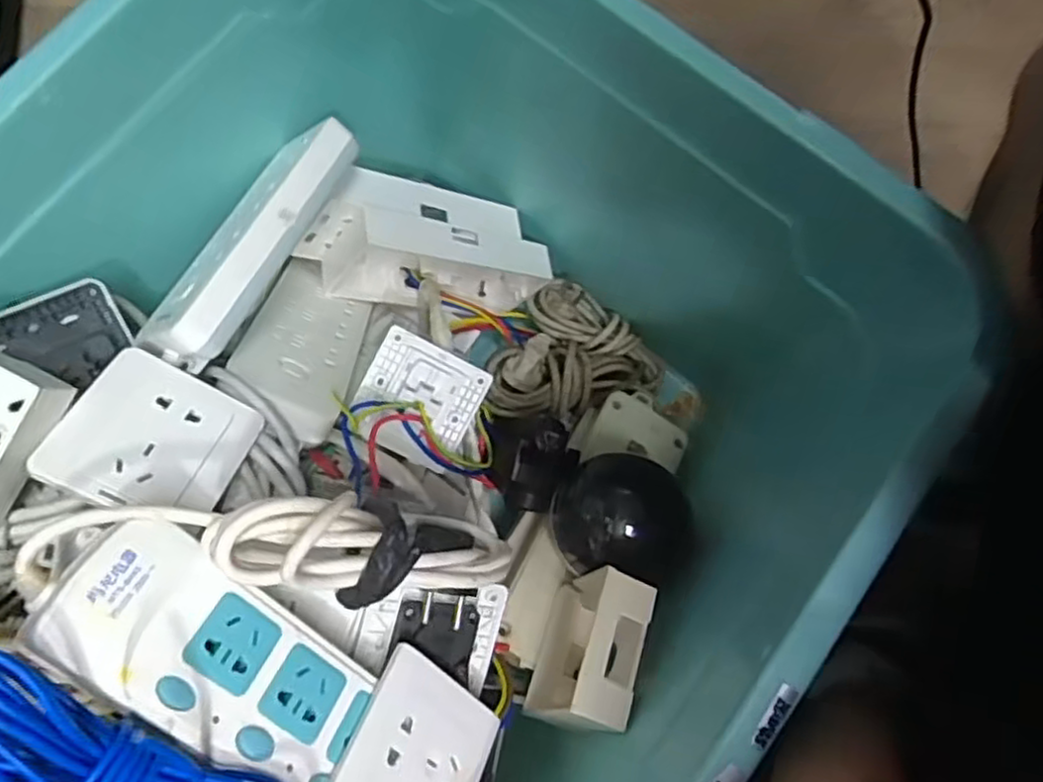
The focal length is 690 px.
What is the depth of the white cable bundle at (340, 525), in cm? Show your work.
Endpoints: (204, 548), (503, 541)
Physical size ≈ 15.1 cm
Size in pixels = √((503 − 204)² + (548 − 541)²) = 299 px
Distance = focal length × physical size ÷ size in pixels = 690 × 15.1 ÷ 299 = 34.8 cm
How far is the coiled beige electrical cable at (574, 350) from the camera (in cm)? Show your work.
Endpoints: (486, 365), (662, 366)
Physical size ≈ 15.5 cm
Size in pixels = √((662 − 486)² + (366 − 365)²) = 176 px
Distance = focal length × physical size ÷ size in pixels = 690 × 15.5 ÷ 176 = 60.8 cm
